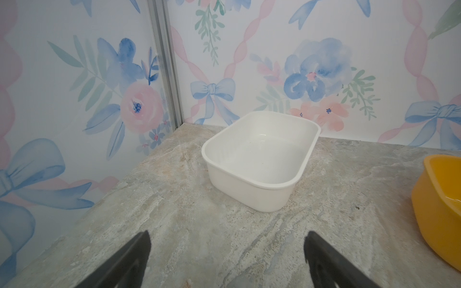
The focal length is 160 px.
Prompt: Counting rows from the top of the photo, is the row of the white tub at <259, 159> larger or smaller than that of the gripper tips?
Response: Smaller

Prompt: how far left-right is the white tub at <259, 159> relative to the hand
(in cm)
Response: Right: 7.6 cm

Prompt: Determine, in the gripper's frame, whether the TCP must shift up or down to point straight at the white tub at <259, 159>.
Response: Down

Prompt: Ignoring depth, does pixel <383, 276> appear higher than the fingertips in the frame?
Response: No

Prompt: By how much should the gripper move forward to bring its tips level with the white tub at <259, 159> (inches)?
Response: About 9.7 in

